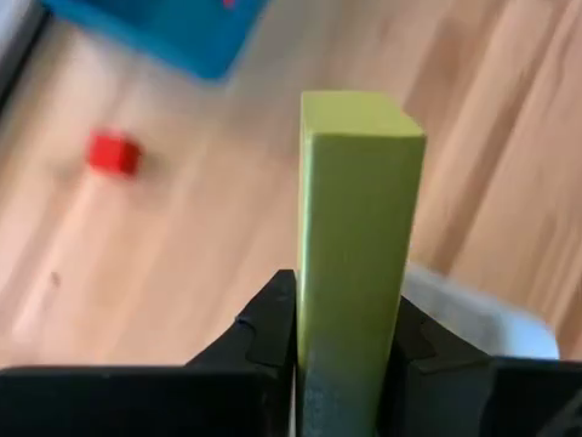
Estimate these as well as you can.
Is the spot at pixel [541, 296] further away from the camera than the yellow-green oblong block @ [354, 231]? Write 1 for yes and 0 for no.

1

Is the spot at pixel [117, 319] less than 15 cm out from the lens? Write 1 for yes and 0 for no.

0

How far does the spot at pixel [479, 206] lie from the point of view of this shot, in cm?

31.0 cm.

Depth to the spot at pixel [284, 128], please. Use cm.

32.8 cm.

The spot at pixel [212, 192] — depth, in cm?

32.6 cm.

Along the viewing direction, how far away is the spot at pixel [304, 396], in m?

0.070 m.

